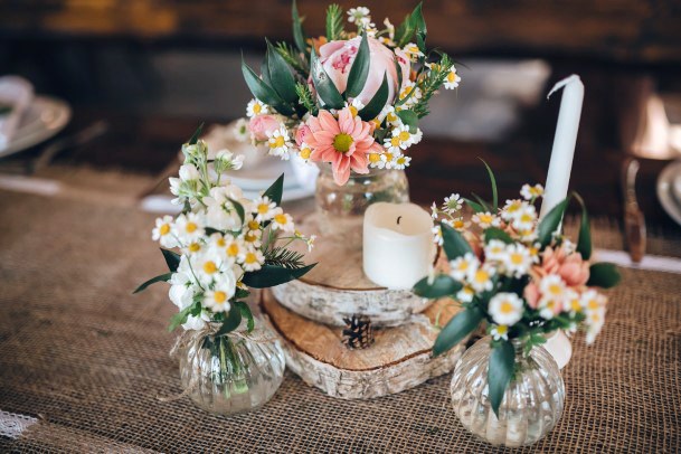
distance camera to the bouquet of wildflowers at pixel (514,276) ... 627 mm
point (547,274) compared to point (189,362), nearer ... point (547,274)
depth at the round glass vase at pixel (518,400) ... 675 mm
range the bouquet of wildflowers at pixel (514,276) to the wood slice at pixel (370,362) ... 176 mm
